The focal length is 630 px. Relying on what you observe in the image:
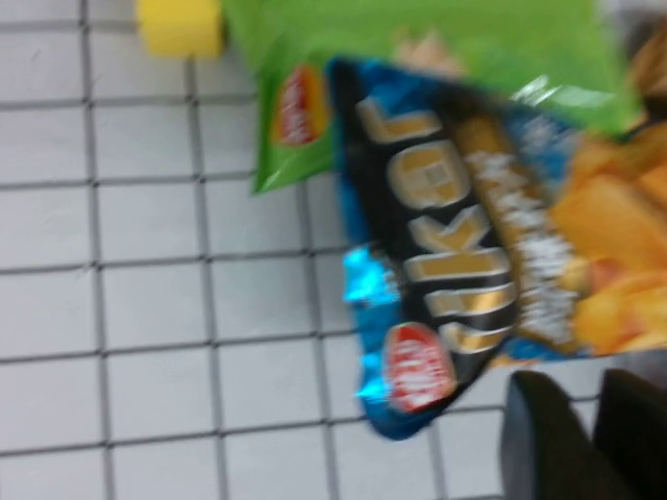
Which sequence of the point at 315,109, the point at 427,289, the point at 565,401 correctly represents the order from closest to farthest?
the point at 565,401
the point at 427,289
the point at 315,109

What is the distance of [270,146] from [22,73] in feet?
0.45

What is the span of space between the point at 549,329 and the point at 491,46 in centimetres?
12.1

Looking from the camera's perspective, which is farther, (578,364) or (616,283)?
(578,364)

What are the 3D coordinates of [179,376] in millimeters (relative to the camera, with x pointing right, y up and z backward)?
(-68, -54, -289)

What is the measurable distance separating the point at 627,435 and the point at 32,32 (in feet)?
1.04

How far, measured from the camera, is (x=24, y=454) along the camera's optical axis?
281 millimetres

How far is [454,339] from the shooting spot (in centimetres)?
21.8

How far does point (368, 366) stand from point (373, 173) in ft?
0.23

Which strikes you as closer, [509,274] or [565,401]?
[565,401]

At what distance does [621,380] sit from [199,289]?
218mm

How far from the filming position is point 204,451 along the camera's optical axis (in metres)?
0.29

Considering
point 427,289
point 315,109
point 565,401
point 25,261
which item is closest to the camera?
point 565,401

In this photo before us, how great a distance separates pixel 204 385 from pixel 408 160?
140 millimetres

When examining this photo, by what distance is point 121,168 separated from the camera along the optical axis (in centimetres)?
30.2

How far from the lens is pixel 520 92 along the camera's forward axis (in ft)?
0.88

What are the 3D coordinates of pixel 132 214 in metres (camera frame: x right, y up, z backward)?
(-0.093, 0.021, -0.298)

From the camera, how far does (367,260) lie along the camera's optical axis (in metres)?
0.23

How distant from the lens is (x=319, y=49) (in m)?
0.26

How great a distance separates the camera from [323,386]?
0.29 m

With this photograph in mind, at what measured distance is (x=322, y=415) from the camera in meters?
0.29

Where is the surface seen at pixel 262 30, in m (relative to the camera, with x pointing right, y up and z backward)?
(-0.029, 0.100, -0.276)
